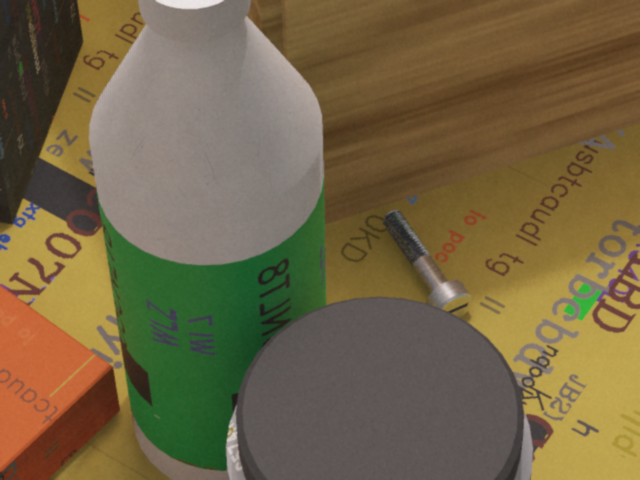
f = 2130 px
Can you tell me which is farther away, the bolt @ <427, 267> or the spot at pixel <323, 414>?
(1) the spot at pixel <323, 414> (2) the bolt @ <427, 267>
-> 2
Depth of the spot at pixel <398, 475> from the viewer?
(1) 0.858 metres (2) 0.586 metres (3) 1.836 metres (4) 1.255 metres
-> 2
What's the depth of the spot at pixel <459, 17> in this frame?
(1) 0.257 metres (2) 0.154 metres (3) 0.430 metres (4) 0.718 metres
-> 4
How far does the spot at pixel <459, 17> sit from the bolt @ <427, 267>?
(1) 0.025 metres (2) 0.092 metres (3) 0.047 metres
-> 2
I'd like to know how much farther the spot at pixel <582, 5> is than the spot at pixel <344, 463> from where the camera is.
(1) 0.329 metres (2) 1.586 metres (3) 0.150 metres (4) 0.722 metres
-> 3
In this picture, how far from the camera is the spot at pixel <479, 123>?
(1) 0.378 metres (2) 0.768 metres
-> 2
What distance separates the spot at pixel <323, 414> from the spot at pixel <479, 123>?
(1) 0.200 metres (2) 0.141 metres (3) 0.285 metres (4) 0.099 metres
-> 1
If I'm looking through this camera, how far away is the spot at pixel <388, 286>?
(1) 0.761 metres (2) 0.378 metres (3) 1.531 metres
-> 1
